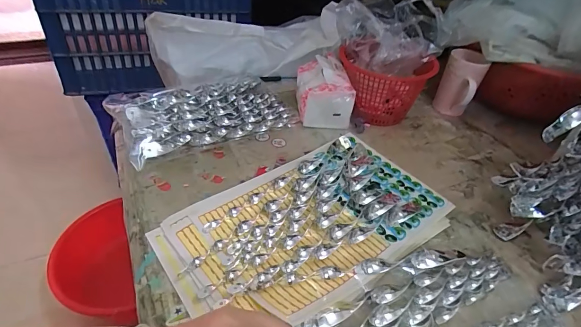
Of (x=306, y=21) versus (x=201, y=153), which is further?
(x=306, y=21)

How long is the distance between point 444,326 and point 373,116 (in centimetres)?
42.1

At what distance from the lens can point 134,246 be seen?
1.408 ft

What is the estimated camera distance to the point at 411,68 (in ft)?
2.320

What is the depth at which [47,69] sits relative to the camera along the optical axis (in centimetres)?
215.0

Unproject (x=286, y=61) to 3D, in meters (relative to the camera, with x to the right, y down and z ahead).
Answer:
(-0.011, -0.248, 0.829)

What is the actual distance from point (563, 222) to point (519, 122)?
1.338ft

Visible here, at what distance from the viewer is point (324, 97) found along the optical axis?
0.644 meters

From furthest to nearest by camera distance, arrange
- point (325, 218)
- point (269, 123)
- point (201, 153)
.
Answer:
1. point (269, 123)
2. point (201, 153)
3. point (325, 218)

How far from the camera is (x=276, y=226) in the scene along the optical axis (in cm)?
46.0

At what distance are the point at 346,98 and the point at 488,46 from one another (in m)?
0.309

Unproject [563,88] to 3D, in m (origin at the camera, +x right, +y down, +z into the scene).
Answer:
(0.573, -0.156, 0.713)

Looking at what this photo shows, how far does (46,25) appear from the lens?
3.092 ft

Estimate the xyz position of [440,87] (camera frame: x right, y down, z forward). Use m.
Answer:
(0.344, -0.174, 0.779)

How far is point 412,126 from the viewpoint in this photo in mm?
718

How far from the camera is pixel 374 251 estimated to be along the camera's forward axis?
1.454 feet

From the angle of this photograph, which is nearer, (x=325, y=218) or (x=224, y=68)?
(x=325, y=218)

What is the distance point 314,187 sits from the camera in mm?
519

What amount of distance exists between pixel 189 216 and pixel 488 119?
0.711 metres

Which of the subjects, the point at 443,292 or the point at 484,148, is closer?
the point at 443,292

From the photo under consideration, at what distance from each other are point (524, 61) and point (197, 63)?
2.235 feet

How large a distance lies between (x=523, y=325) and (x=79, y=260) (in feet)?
4.052

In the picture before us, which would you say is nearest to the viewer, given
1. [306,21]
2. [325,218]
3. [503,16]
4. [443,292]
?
[443,292]
